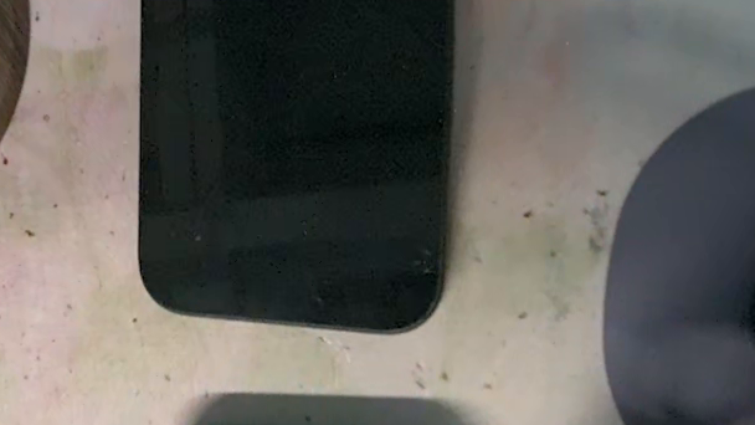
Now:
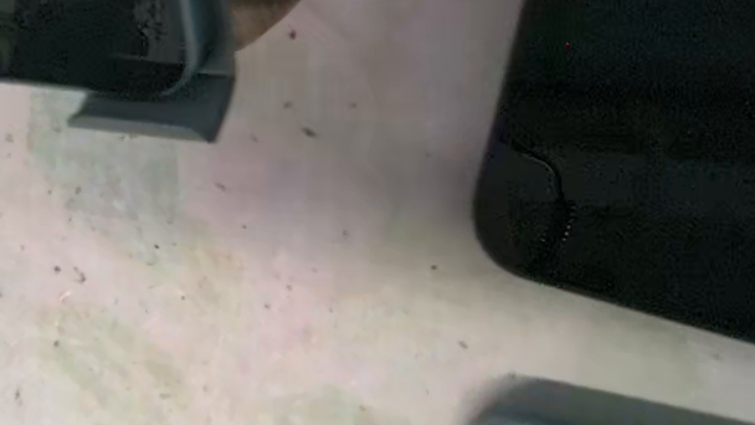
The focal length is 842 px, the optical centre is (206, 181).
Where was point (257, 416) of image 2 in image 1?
out of view
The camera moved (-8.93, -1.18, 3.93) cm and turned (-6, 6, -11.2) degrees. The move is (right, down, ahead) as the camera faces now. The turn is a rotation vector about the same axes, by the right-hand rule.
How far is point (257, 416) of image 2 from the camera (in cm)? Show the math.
Same point in image 1: out of view, so can't triangulate
Depth ≈ 18.0 cm
